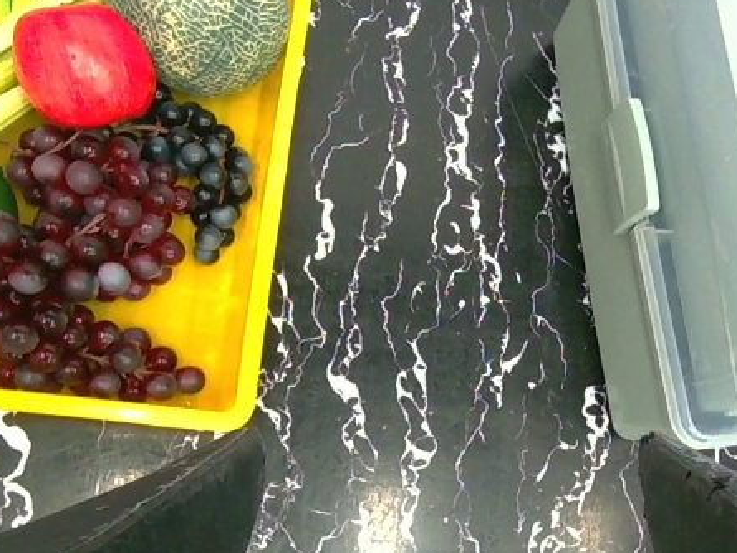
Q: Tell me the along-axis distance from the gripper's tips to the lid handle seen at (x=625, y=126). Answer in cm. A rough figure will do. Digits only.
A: 35
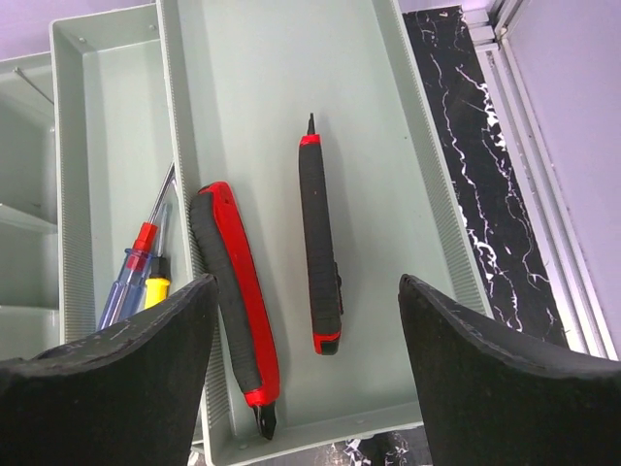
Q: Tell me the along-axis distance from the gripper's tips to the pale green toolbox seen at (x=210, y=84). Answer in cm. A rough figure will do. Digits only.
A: 20
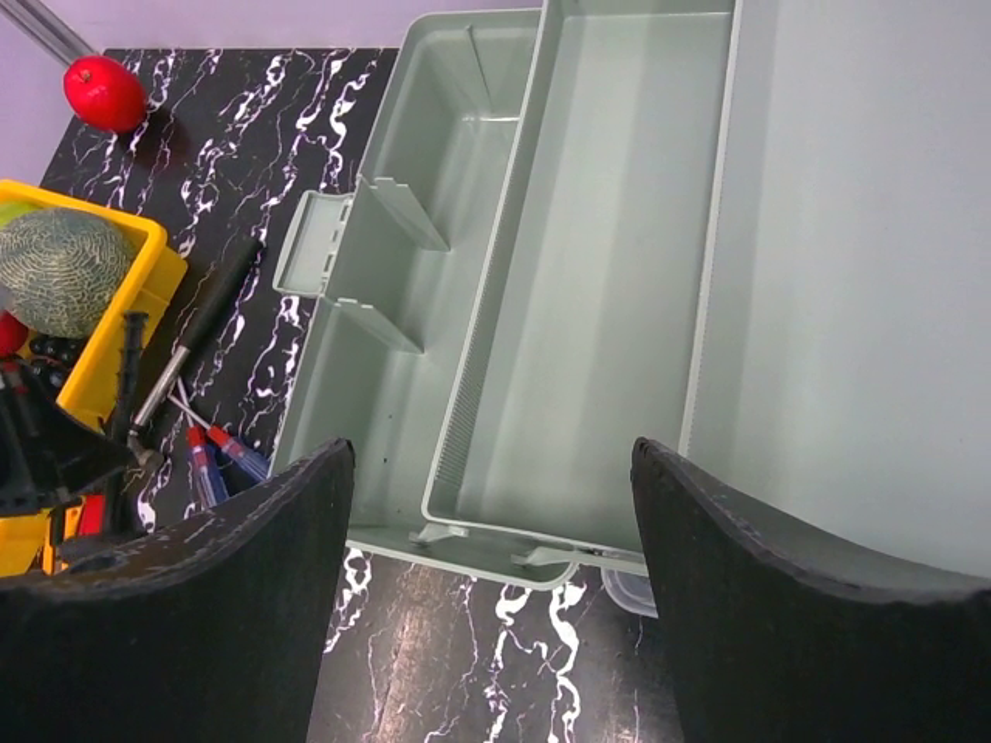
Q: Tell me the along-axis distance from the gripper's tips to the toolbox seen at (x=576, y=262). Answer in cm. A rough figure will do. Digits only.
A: 22
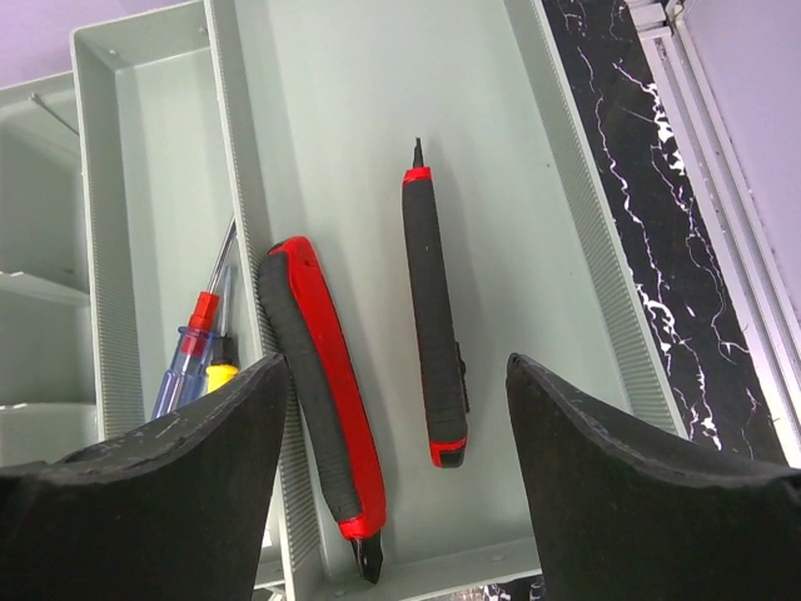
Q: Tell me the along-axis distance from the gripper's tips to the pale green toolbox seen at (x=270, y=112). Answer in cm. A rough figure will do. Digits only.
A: 18
